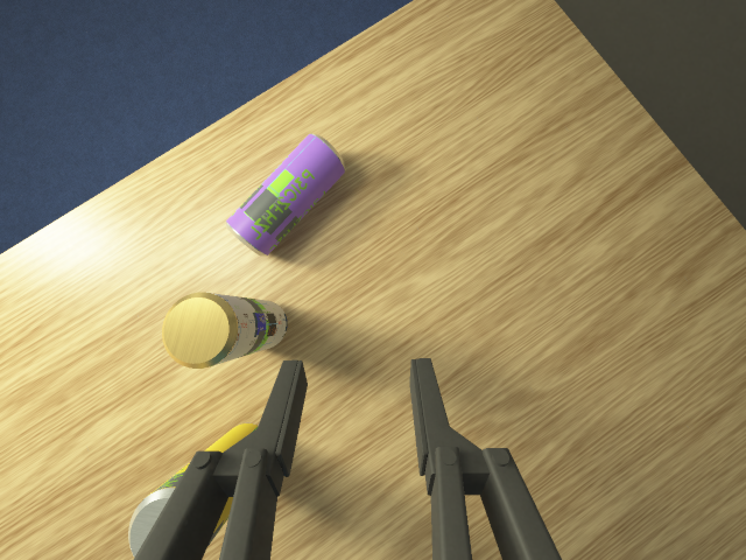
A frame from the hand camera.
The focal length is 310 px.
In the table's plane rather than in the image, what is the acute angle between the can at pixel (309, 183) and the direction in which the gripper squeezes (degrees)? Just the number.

48

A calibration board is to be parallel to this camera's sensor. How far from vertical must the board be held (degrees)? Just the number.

84

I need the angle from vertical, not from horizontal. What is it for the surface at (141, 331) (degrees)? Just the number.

90

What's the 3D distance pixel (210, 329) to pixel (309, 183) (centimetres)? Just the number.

17.3

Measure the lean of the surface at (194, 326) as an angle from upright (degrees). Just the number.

90

